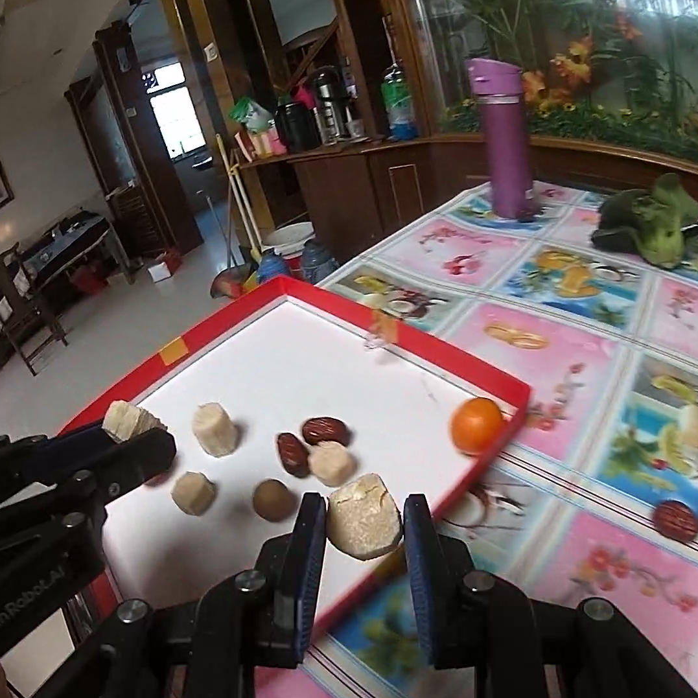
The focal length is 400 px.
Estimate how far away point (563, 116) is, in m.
0.894
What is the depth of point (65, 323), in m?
2.885
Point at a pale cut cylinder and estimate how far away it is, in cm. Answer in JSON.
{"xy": [215, 429], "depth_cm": 22.9}
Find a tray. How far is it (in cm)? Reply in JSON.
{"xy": [284, 356], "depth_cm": 30.8}
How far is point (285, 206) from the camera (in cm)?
195.4
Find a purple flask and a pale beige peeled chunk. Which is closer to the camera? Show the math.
Purple flask: pixel (496, 84), depth ~ 33.6 cm
Pale beige peeled chunk: pixel (363, 525), depth ~ 11.6 cm
Depths: 11.6 < 33.6
Answer: pale beige peeled chunk
